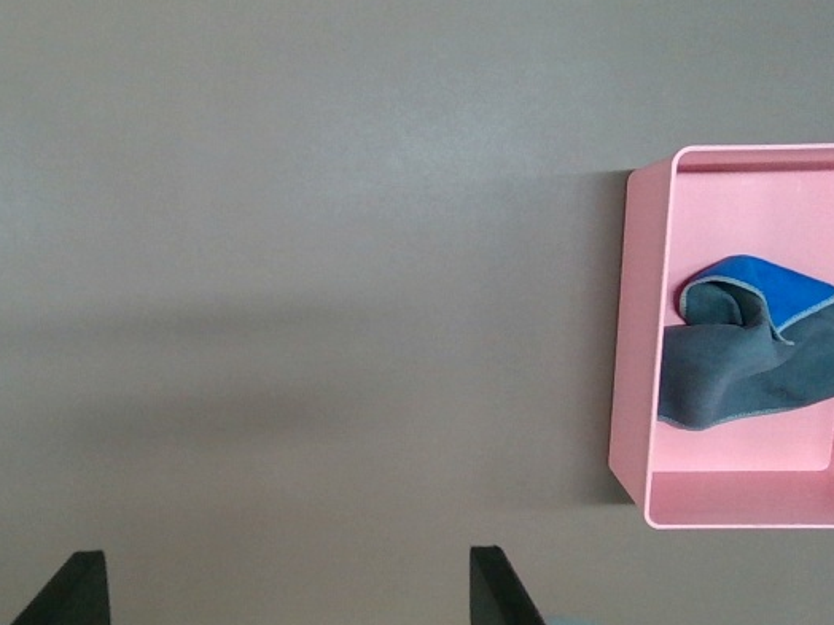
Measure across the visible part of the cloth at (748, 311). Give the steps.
Real span ≈ 15.8 cm
Opposite edges: (748, 256), (748, 415)
Span in pixels = 415 − 256 = 159 px
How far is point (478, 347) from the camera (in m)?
0.609
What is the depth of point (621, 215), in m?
0.582
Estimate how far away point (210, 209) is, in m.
0.593
